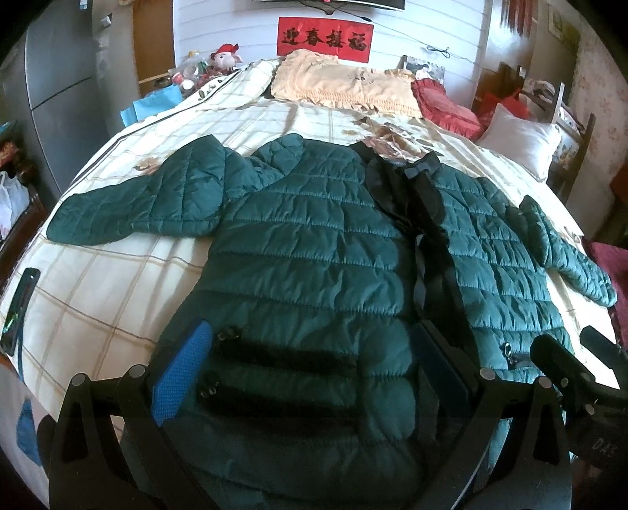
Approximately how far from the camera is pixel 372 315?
18.2 centimetres

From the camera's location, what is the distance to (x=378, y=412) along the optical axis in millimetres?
128

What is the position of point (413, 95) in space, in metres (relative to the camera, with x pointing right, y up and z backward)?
(0.465, 0.730, -0.847)

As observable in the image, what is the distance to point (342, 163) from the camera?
1.115 ft

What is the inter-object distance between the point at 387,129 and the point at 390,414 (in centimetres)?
57.7

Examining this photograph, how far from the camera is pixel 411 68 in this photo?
2.962 feet

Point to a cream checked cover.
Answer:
[98,283]

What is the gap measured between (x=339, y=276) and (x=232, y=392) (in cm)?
12.8

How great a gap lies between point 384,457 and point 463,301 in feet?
0.525

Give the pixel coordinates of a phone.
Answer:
(19,309)

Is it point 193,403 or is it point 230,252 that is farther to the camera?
point 230,252

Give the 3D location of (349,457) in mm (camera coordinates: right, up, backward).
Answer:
(23, -121, -107)

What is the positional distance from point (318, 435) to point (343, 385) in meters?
0.039

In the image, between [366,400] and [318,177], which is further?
[318,177]

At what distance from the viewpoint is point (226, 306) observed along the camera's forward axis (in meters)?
0.184

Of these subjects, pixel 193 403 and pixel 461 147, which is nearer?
pixel 193 403

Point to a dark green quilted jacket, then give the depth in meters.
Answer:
(314, 251), 0.225 meters

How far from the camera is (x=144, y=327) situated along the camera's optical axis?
18.9cm

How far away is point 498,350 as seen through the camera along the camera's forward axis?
157 millimetres

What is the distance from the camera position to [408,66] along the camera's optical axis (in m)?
0.898
